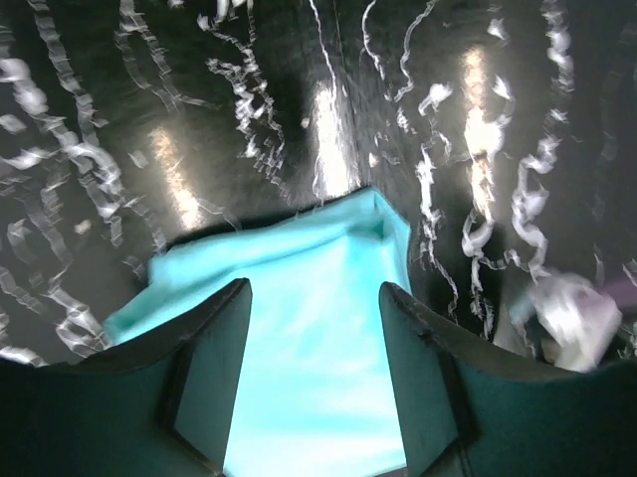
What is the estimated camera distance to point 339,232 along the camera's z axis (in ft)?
0.776

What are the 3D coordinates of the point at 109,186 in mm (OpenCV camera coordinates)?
(-127, -34, 233)

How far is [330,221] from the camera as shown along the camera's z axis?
0.241 meters

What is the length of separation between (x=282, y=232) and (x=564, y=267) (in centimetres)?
22.5

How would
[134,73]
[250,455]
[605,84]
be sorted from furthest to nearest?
[250,455], [605,84], [134,73]

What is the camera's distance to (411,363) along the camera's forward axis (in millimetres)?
106

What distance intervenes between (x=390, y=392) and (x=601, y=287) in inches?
7.62

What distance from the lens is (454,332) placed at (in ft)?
0.316

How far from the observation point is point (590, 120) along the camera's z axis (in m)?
0.252

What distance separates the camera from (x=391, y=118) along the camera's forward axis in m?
0.236

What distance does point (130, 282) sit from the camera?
0.262 metres

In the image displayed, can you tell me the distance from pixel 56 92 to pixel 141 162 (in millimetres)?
55

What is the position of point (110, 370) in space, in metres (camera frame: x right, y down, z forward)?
(-0.035, 0.022, 0.065)

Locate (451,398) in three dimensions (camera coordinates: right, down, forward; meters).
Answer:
(0.025, 0.030, 0.074)

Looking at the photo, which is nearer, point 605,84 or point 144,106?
point 144,106

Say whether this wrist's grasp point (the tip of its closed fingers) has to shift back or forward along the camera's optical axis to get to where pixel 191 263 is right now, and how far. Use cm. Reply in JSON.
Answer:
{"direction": "forward", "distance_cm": 8.5}

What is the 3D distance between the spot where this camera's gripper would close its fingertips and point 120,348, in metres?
0.077

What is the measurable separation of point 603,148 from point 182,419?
0.303m

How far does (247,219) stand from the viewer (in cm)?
25.3

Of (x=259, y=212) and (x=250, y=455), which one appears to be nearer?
(x=259, y=212)

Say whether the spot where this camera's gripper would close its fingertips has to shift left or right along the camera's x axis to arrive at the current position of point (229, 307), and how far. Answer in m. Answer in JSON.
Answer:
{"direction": "left", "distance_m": 0.026}

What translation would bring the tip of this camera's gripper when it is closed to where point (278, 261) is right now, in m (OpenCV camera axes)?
(-0.024, -0.007, 0.090)

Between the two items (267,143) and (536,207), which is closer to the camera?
(267,143)

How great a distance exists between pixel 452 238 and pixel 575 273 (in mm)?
114

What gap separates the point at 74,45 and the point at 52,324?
0.184 meters

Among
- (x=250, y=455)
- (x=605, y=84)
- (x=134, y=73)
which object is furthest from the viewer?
(x=250, y=455)

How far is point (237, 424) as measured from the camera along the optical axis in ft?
0.930
